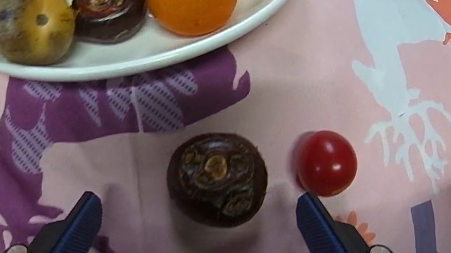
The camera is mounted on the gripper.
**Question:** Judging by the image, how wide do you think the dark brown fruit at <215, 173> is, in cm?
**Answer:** 4.3 cm

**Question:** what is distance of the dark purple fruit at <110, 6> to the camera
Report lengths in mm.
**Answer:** 132 mm

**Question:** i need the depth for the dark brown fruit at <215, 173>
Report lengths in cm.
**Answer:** 11.7 cm

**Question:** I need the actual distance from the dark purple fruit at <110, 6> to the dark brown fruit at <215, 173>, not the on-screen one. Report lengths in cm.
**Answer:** 9.5 cm

